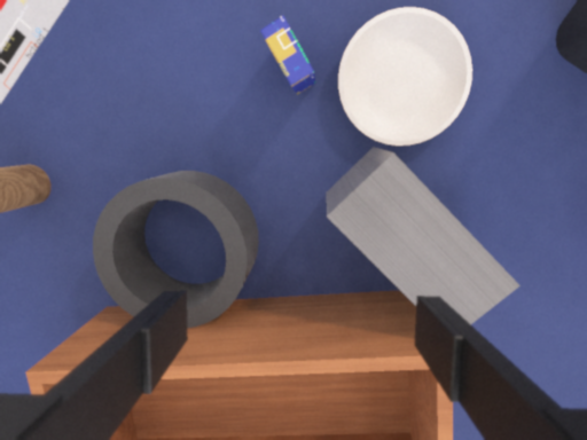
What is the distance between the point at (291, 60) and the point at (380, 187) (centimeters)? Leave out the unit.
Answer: 8.6
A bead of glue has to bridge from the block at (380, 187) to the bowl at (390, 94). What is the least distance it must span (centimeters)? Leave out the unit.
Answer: 0.4
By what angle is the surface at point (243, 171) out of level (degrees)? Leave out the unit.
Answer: 0
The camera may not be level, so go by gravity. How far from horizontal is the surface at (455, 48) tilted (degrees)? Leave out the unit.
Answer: 48
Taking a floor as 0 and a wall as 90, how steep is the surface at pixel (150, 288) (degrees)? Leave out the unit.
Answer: 90
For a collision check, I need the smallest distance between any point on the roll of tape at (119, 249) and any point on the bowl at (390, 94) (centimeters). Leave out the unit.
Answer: 9.5
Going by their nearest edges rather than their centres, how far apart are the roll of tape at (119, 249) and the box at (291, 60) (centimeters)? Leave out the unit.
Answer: 8.1
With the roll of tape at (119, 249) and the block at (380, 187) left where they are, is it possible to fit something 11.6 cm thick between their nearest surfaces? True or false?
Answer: False.
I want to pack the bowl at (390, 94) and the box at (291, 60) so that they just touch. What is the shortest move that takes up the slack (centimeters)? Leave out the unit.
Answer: 1.5
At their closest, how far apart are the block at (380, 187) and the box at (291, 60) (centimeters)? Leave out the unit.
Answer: 6.0
